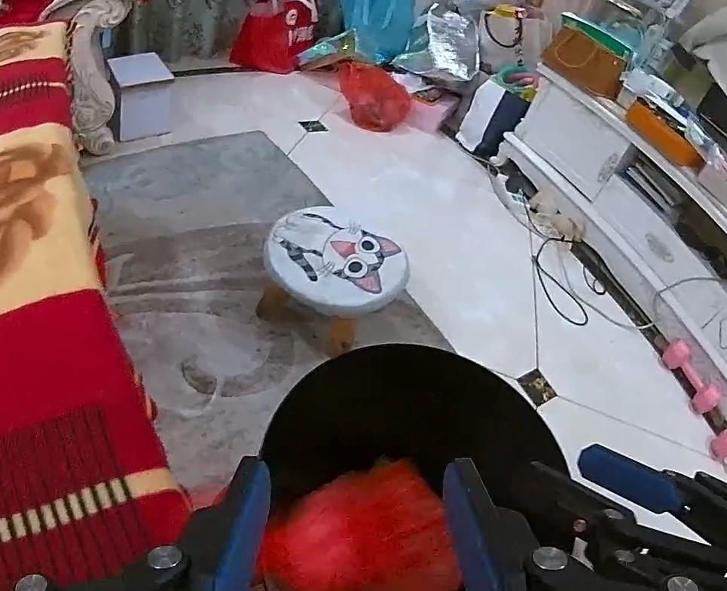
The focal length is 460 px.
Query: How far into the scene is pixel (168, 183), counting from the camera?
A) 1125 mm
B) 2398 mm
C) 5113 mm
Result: A
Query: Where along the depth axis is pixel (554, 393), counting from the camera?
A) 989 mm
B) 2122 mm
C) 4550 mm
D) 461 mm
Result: A
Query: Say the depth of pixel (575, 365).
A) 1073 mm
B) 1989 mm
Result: A
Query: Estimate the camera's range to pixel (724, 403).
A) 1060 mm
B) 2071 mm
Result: A
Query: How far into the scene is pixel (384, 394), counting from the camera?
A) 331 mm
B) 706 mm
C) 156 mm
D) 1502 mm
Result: A
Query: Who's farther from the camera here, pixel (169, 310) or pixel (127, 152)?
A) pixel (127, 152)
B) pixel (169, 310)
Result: A
